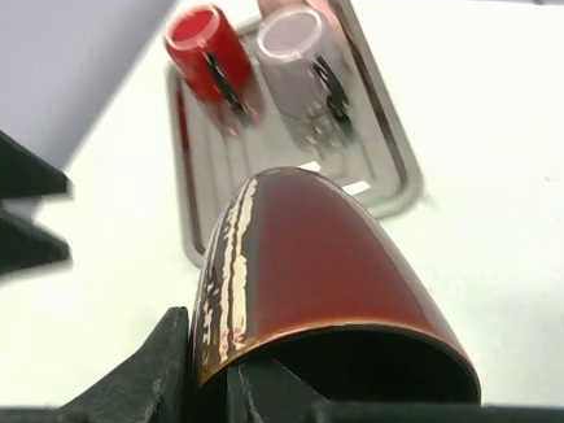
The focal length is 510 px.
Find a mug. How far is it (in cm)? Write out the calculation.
Location: (305, 72)
Opposite edges: (280, 9), (322, 113)
Size in pixels = √((322 − 280)² + (113 − 9)²) = 112 px
True size ≈ 12.0 cm
Distance from the camera = focal length × true size ÷ size in pixels = 510 × 12.0 ÷ 112 = 54.6 cm
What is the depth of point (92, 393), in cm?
8.5
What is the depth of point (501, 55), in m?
0.531
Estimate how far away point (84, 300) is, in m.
0.614
